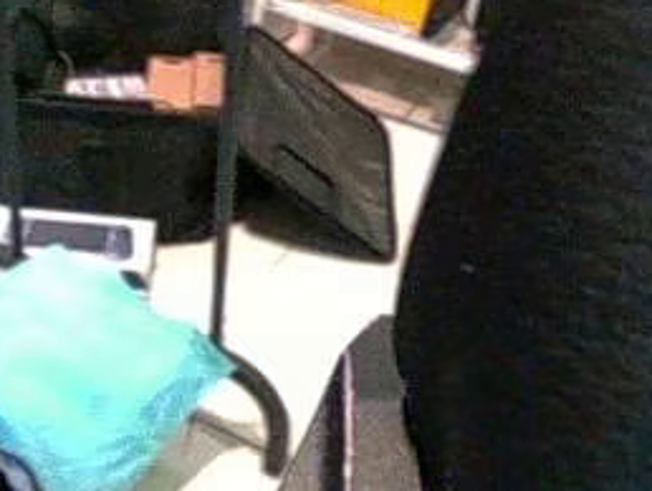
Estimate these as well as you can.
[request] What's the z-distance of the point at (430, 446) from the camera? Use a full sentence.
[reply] The distance between the lens and the point at (430, 446) is 7.5 cm.
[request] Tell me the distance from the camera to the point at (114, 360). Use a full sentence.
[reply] The camera sees the point at (114, 360) at a depth of 109.7 cm.
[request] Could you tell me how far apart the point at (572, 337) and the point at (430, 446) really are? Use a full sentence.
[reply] The 3D distance between the point at (572, 337) and the point at (430, 446) comes to 1.5 cm.
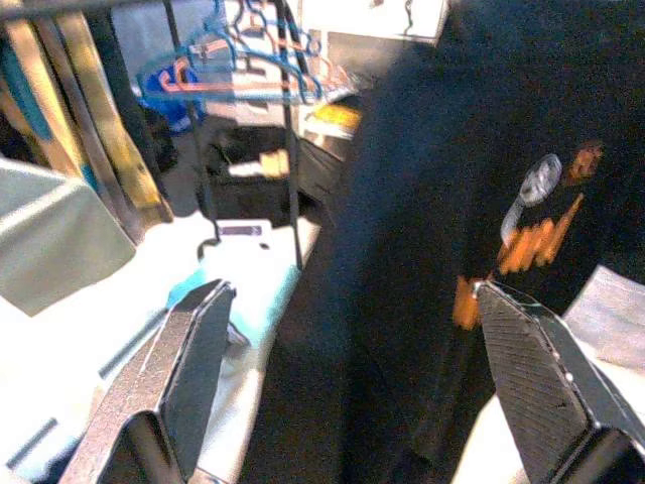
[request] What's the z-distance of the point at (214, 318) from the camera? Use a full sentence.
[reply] The distance between the lens and the point at (214, 318) is 9.4 cm.
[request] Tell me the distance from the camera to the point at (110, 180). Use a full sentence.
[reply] The camera sees the point at (110, 180) at a depth of 56.2 cm.
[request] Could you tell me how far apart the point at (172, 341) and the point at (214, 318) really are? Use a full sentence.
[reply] The 3D distance between the point at (172, 341) and the point at (214, 318) comes to 1.4 cm.
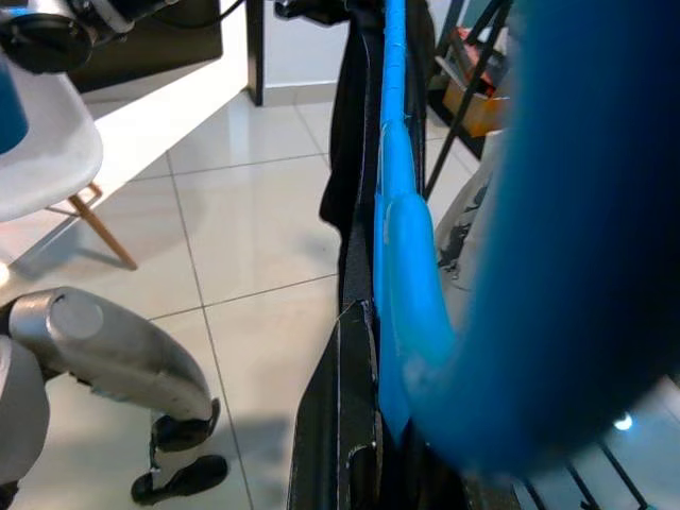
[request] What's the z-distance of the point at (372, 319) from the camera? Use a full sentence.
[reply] The distance between the lens and the point at (372, 319) is 8.2 cm.
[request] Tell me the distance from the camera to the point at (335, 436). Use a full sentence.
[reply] The camera sees the point at (335, 436) at a depth of 6.5 cm.
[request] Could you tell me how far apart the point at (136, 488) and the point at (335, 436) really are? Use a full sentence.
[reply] The 3D distance between the point at (136, 488) and the point at (335, 436) comes to 98.8 cm.
